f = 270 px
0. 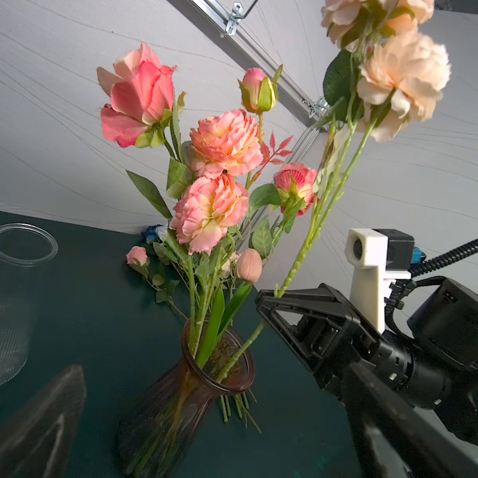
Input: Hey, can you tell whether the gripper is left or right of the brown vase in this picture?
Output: right
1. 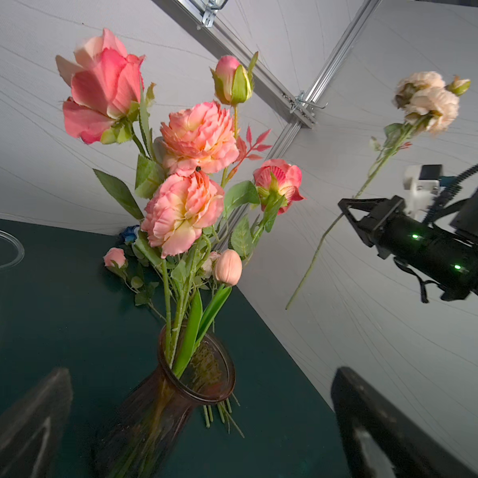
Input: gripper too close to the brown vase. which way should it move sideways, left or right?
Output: right
